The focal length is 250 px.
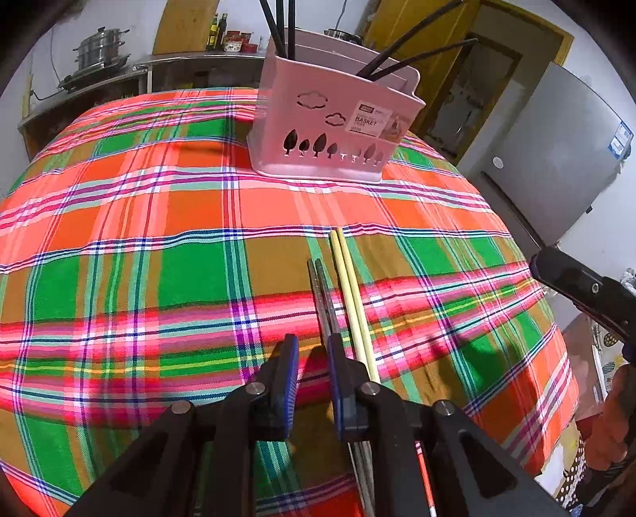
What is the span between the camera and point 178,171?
0.570 ft

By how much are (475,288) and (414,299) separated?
0.090m

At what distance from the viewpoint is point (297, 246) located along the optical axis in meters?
0.167

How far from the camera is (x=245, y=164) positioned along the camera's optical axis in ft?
0.681

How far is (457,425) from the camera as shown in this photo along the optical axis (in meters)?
0.055

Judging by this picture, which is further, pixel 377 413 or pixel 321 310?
pixel 321 310

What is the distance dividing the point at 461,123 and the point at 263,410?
4.399 m

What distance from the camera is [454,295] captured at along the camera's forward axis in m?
0.187

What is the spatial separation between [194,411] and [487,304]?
0.247m

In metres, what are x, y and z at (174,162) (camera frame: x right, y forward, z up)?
(-0.129, 0.179, 0.107)

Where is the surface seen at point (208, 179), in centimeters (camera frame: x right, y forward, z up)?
(-9.0, 17.9, 8.2)

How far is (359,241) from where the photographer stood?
0.618 feet

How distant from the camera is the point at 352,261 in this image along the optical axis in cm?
17.5

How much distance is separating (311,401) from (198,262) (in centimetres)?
10.4

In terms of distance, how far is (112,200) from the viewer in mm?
139

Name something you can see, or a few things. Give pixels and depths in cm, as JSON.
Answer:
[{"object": "bench", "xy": [119, 259], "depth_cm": 12.0}, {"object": "metal chopsticks", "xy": [323, 304], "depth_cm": 14.7}, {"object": "pink basket", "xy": [334, 131], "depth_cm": 18.9}]

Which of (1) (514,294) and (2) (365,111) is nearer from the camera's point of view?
(2) (365,111)

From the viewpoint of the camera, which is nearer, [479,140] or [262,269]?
[262,269]
